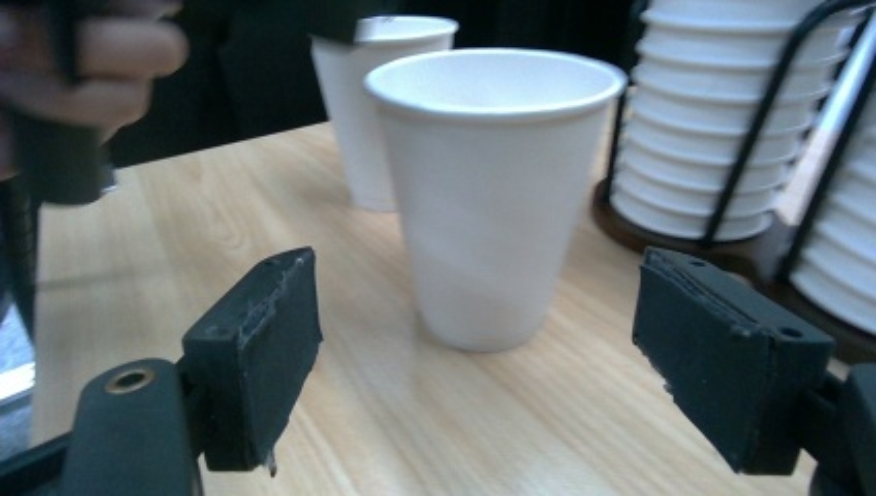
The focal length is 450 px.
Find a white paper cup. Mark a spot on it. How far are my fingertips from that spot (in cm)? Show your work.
Where the fingertips would meet: pixel (472, 282), depth ≈ 11.2 cm
White paper cup: pixel (494, 114), depth ≈ 12.9 cm
Forward = object depth − fingertip depth = 12.9 − 11.2 = 1.7 cm
Right of the fingertips ≈ 0.8 cm
Down from the fingertips ≈ -4.7 cm
Straight-line distance = √(forward² + right² + down²) = √(1.7² + 0.8² + (-4.7)²) = 5.1 cm
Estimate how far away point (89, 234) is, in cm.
28.7
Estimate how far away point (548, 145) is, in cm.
13.8
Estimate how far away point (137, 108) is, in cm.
14.8
